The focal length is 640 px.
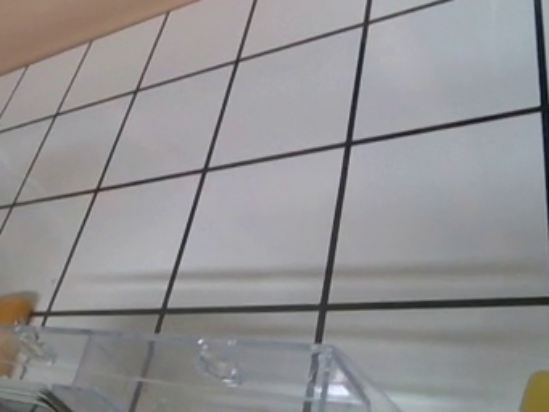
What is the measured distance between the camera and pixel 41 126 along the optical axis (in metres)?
0.564

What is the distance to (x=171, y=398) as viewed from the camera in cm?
25.5

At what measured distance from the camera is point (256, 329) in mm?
322

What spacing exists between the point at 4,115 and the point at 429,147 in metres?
0.460

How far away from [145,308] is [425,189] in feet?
0.555

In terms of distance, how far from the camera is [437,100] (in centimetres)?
35.0

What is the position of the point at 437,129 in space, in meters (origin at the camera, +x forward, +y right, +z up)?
(0.340, 0.083, 0.040)

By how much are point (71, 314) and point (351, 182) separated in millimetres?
195

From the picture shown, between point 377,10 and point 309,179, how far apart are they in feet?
0.438

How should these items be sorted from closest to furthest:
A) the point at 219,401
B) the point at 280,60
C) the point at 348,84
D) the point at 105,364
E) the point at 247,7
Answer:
the point at 105,364 → the point at 219,401 → the point at 348,84 → the point at 280,60 → the point at 247,7

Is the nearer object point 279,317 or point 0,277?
point 279,317

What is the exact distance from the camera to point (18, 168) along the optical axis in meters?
0.541

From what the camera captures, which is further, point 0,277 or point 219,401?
point 0,277

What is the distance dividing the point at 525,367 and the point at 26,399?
187 mm

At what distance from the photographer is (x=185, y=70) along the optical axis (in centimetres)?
49.3

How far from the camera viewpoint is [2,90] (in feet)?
2.160

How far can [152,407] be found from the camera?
0.254 m

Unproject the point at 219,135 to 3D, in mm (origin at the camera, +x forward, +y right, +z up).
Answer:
(424, -37, 47)

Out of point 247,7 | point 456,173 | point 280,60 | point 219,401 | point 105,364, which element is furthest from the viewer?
point 247,7

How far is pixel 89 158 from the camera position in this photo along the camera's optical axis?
1.611 ft

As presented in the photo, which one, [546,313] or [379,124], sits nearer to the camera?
[546,313]

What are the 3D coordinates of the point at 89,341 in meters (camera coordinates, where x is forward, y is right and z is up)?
(0.251, -0.075, -0.055)

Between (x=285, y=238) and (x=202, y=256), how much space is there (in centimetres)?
5.4
